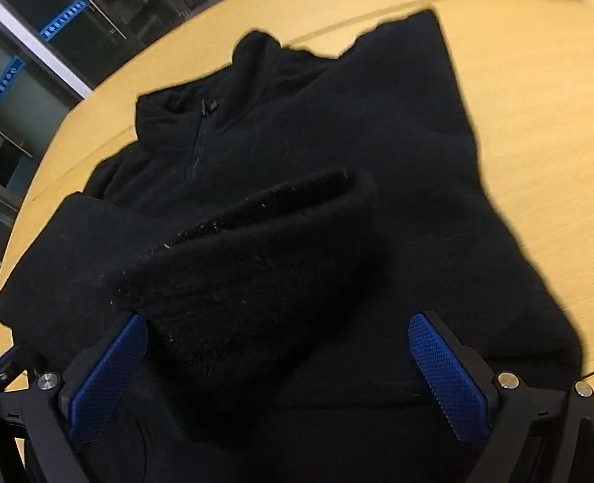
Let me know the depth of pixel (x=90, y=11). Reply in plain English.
Judging by eye, pixel (x=90, y=11) is 182.1 cm from the camera.
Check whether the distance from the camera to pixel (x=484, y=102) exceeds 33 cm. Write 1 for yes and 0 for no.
0
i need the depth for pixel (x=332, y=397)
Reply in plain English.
Looking through the camera, pixel (x=332, y=397) is about 14.1 cm away.
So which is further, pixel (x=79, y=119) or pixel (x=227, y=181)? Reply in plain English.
Of pixel (x=79, y=119) and pixel (x=227, y=181), the camera is farther from pixel (x=79, y=119).
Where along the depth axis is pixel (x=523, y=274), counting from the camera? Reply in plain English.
The distance from the camera to pixel (x=523, y=274) is 12.8 cm.
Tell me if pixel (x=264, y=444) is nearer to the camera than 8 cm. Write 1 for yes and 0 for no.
0
